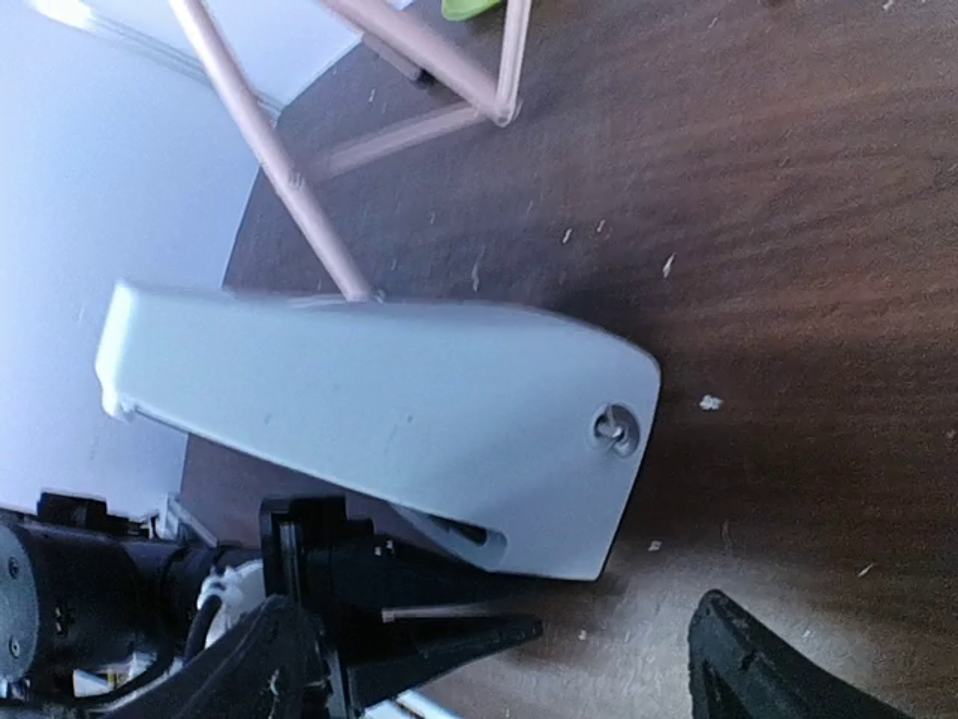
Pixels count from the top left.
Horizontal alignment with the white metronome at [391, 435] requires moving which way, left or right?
Left
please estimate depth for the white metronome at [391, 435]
~0.14 metres
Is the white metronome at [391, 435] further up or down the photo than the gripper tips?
Up
